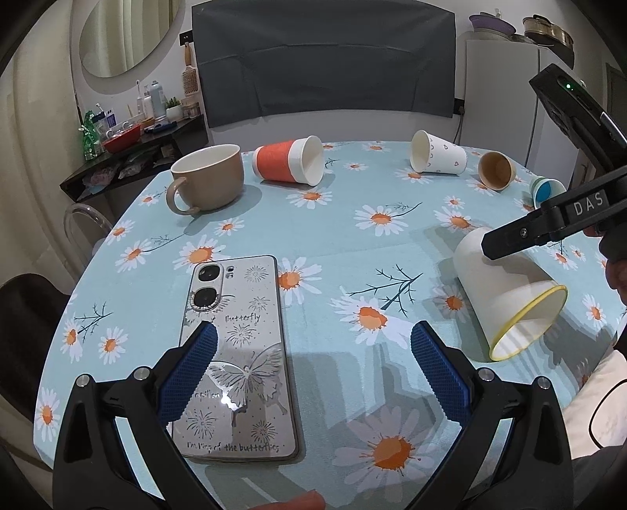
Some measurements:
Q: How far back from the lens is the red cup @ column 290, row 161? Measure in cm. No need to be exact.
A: approx. 29 centimeters
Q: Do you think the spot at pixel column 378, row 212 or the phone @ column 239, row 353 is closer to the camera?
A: the phone @ column 239, row 353
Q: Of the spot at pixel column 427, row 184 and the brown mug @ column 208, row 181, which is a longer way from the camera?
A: the spot at pixel column 427, row 184
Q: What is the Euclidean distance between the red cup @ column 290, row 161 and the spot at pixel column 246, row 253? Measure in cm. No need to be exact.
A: approx. 14 centimeters
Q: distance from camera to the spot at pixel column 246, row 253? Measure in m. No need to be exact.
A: approx. 0.23 meters
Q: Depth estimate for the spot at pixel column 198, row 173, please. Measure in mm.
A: approx. 245 millimeters
